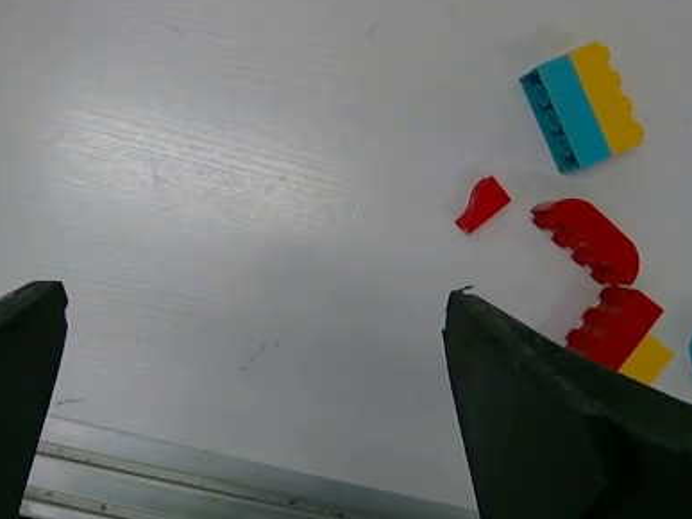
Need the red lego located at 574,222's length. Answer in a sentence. I'd put the red lego located at 574,222 at 6.3 cm.
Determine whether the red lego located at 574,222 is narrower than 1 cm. no
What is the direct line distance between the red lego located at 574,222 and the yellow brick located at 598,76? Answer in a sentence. I'd say 8.3 cm.
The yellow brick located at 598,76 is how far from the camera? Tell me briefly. Approximately 39.2 cm.
